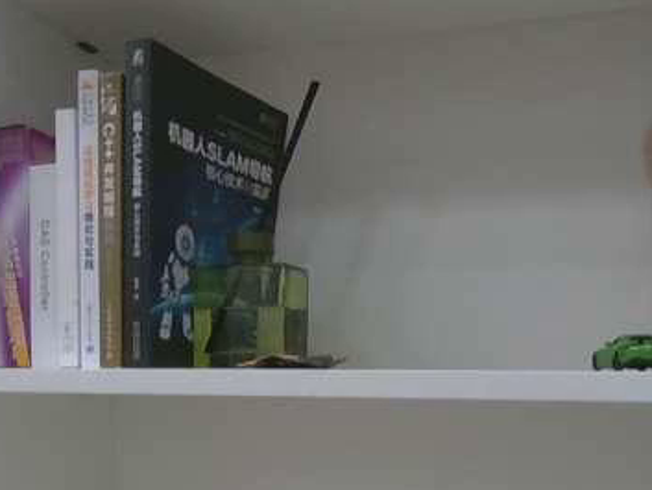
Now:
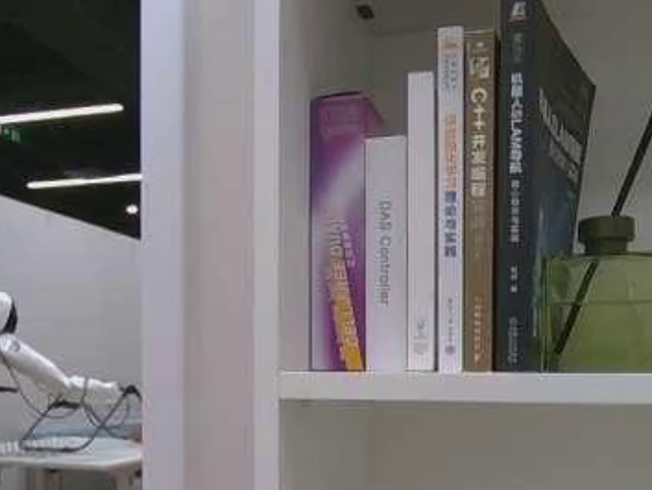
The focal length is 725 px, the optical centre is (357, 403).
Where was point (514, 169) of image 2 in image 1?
[136, 193]
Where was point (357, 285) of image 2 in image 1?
[24, 293]
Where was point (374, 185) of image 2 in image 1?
[35, 207]
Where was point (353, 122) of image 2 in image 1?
[20, 151]
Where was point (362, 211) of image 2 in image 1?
[27, 229]
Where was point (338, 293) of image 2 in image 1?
[10, 300]
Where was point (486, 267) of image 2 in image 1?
[116, 278]
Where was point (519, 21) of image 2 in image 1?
[139, 65]
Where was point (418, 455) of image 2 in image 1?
[151, 444]
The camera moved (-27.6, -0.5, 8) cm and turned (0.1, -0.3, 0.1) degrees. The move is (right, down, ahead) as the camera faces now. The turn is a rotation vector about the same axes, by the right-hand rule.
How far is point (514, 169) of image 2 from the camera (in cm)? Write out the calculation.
Match in image 1: (136, 193)
Lens distortion: small
Without the rotation = (136, 193) rotated by (-0.1, 0.3, -0.1) degrees = (140, 195)
Disparity in x = 140 - 514 = -374 px
Pixels from centre = 140 - 357 = -217 px
Depth = (focal length * move right - pixels from centre * move ahead) / disparity = (725 * (-27.6) - (-217) * 8) / (-374) = (-20010 - (-1736)) / (-374) = -18274 / (-374) = 48.9 cm
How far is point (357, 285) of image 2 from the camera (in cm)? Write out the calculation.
Match in image 1: (24, 293)
Lens distortion: small
Without the rotation = (24, 293) rotated by (-0.1, 0.3, -0.1) degrees = (28, 295)
Disparity in x = 28 - 357 = -329 px
Pixels from centre = 28 - 357 = -329 px
Depth = (focal length * move right - pixels from centre * move ahead) / disparity = (725 * (-27.6) - (-329) * 8) / (-329) = (-20010 - (-2632)) / (-329) = -17378 / (-329) = 52.8 cm
